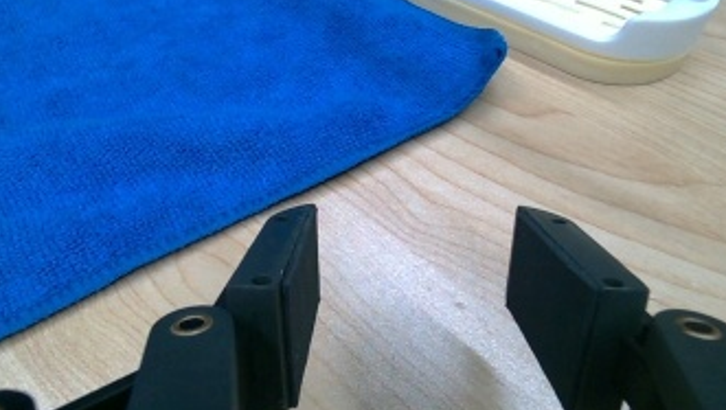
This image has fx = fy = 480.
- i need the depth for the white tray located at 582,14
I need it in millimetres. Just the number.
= 185
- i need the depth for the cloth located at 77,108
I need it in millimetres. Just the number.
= 178
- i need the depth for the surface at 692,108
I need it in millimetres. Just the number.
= 174
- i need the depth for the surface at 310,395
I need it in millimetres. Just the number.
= 112
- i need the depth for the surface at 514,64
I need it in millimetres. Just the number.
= 191
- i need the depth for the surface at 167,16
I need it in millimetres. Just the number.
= 218
